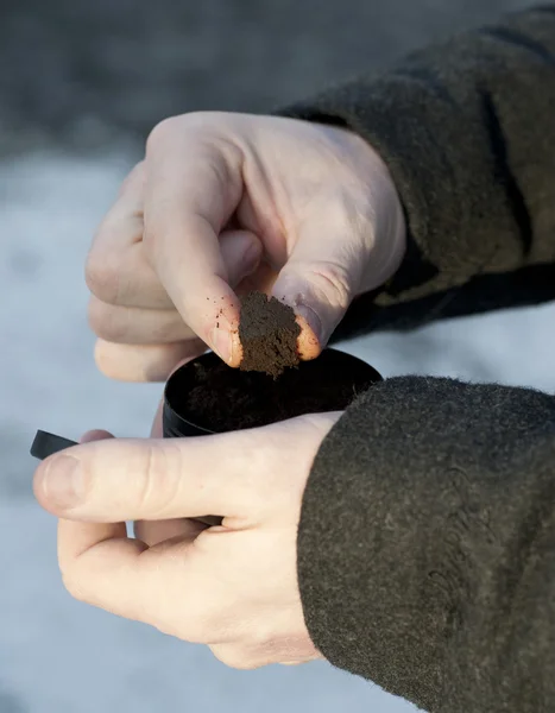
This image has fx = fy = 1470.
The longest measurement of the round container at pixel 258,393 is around 7 centimetres.
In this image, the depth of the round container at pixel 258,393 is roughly 46 centimetres.
